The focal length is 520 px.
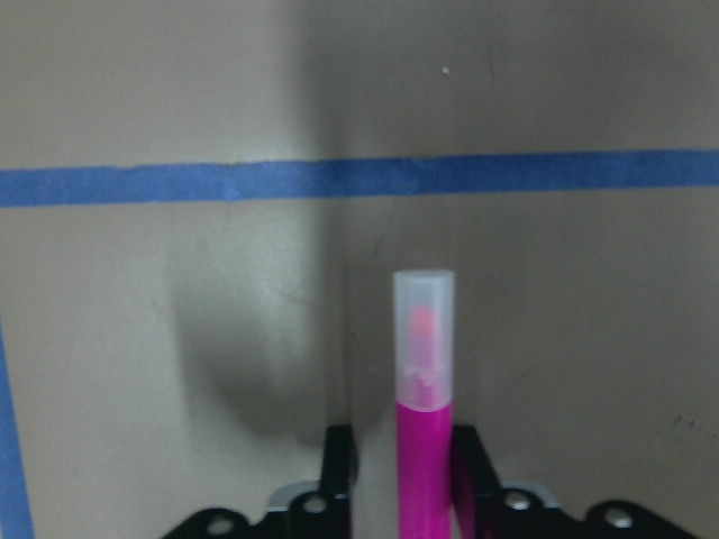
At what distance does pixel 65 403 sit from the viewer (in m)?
0.156

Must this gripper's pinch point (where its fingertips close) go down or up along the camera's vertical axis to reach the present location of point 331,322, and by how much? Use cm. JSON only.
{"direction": "up", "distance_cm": 4.3}

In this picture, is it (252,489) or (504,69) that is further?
(252,489)

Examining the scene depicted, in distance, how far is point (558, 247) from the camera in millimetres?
147

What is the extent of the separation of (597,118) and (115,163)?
13.2cm

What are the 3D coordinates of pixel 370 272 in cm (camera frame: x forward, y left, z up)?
(14.9, -0.2, -0.1)

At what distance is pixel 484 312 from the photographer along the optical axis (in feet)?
0.494

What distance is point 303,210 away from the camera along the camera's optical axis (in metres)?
0.146

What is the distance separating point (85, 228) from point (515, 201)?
121mm

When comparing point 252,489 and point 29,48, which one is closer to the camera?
point 29,48

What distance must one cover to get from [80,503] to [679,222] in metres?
0.198

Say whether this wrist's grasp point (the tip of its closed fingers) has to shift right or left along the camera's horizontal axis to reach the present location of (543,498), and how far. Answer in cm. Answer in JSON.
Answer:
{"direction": "right", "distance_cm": 2.8}

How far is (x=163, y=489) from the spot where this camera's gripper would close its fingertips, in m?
0.075

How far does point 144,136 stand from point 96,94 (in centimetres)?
1.7

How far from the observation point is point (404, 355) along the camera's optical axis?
146 mm

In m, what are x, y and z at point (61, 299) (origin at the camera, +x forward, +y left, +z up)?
(0.150, 0.088, -0.009)

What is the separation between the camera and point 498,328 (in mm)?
151

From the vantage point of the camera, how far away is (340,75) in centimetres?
13.9

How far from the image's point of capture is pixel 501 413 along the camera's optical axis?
157mm

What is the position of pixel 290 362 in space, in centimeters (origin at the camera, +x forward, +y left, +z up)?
(15.4, 2.2, -2.8)

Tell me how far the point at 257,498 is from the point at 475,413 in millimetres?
72

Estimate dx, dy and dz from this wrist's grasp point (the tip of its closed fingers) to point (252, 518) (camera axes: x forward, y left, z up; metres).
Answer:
(0.002, 0.047, -0.020)

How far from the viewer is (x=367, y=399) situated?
0.513ft

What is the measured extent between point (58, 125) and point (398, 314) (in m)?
0.107
